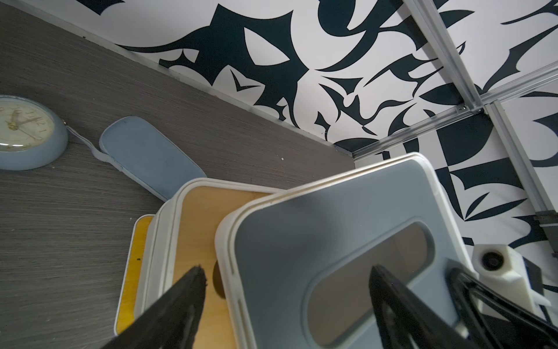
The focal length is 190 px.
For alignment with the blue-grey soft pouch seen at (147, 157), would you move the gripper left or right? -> Left.
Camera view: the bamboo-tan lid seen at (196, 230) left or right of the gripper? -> Left.
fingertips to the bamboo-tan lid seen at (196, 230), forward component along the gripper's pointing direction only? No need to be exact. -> 4 cm.
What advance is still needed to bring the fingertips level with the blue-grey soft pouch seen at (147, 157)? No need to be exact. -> 24 cm.
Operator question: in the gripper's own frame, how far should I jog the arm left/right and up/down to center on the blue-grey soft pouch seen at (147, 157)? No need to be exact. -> Left 23 cm; down 5 cm.
